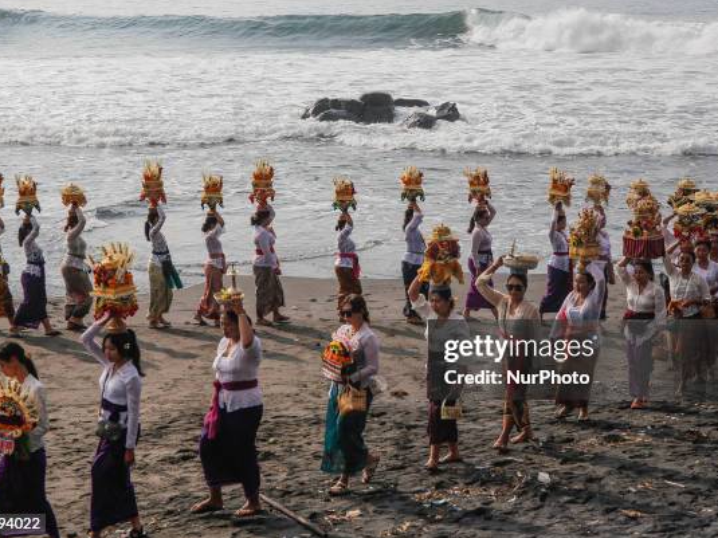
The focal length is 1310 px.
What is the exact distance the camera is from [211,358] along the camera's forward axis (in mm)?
14378

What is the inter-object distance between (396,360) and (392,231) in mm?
7164

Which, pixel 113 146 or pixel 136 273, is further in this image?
pixel 113 146

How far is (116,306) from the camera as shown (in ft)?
30.5

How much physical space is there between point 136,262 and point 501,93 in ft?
66.7

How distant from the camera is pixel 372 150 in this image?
3052 centimetres

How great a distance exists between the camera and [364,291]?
17438 mm

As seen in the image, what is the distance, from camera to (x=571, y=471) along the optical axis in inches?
391

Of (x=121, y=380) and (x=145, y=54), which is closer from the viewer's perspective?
(x=121, y=380)

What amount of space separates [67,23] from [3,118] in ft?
59.6

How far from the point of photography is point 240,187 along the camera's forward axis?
83.2 feet

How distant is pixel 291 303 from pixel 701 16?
36.2 metres

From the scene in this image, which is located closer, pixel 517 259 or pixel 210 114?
pixel 517 259

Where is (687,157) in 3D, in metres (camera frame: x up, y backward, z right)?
(2.45, -28.93, 7.23)

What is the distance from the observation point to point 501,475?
990 cm

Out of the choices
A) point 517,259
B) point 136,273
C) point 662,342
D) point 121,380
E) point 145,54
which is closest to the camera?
point 121,380

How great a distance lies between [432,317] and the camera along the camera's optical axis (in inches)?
400

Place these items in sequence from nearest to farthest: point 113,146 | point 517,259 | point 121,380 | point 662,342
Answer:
point 121,380 < point 517,259 < point 662,342 < point 113,146

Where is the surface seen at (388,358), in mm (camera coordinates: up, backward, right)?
(-973, -14220, 319)

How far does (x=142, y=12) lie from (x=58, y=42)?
555 centimetres

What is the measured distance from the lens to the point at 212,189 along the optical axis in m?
15.6

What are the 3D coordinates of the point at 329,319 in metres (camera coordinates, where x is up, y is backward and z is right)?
(-0.63, -16.12, -0.36)

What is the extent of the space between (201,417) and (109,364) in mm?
3074
